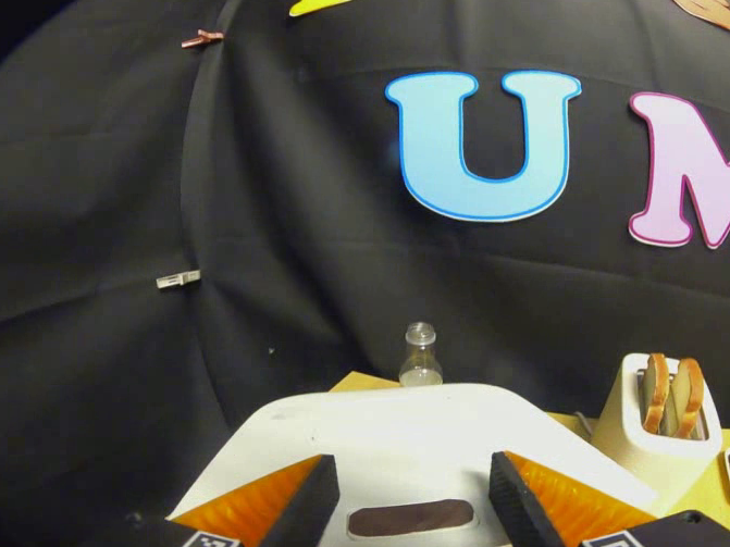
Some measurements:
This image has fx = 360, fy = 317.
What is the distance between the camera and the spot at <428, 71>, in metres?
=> The camera is 0.500 metres from the spot at <428, 71>.
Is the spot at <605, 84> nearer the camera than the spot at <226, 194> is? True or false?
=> True
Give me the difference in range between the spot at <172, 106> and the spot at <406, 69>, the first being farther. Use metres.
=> Depth difference is 0.150 metres.
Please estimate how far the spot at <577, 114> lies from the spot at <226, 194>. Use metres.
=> ~0.714 metres
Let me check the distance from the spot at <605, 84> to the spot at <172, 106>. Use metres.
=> I'd say 0.891 metres.
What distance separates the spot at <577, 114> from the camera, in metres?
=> About 0.411 metres from the camera.
